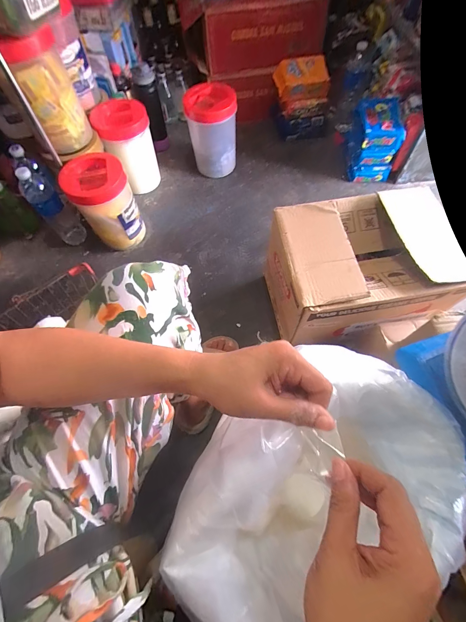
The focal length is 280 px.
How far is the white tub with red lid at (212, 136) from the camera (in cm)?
99.8
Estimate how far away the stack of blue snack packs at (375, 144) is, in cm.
94.0
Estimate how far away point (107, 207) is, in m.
0.77
